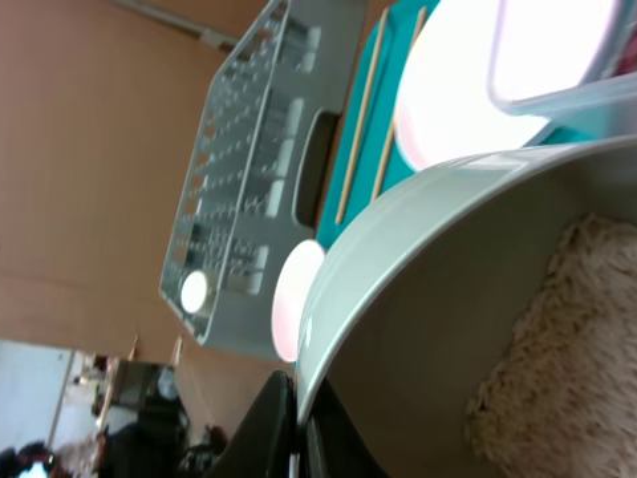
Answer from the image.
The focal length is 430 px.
| distance from the surface at (174, 240) to the surface at (117, 276) | 18.3 cm. |
| front-most of the surface at (206, 88), the surface at (572, 136) | The surface at (572, 136). |
| the surface at (121, 190) camera distance | 97.8 cm. |
| the surface at (283, 175) compared to the surface at (174, 240), nearer | The surface at (283, 175). |
| camera depth of the surface at (301, 433) | 7.3 cm. |
| point-to-point distance the surface at (206, 88)–the surface at (572, 136) | 95.7 cm. |
